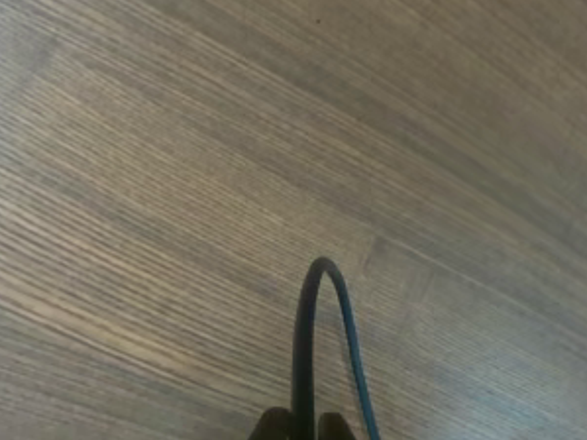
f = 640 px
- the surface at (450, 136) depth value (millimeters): 329
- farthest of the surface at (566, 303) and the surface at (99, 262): surface at (566, 303)
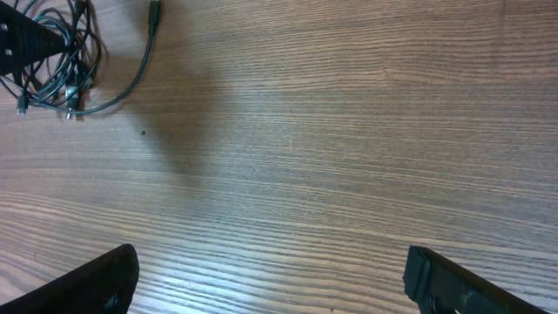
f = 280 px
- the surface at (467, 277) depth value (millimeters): 71
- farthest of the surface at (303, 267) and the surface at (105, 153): surface at (105, 153)
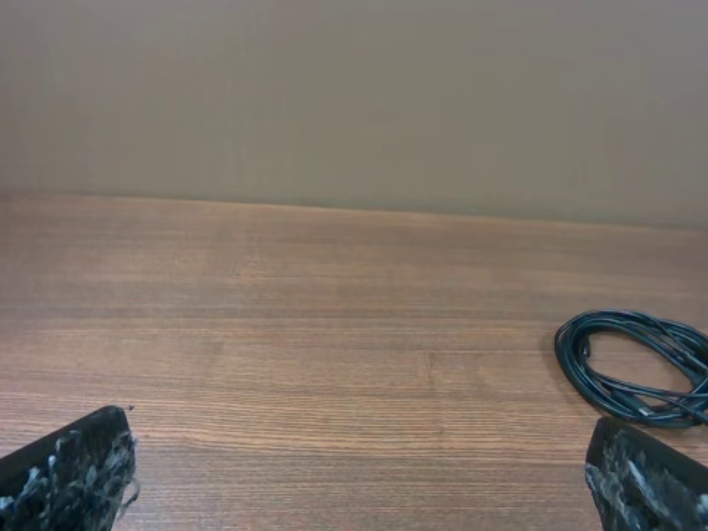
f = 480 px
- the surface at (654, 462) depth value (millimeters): 74
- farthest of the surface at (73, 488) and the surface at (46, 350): surface at (46, 350)
